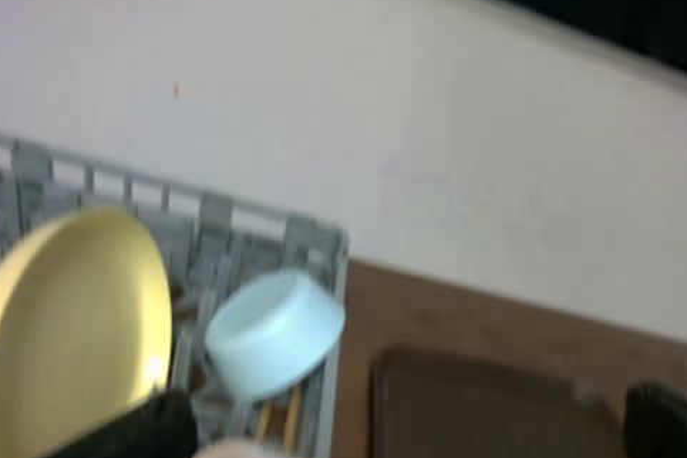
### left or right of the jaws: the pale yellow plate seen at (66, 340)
left

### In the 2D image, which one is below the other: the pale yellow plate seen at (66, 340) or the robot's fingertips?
the robot's fingertips

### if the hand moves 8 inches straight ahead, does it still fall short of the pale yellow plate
nope

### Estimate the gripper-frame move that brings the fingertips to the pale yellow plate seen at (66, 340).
7.7 inches left / 3.7 inches down / 5.7 inches forward

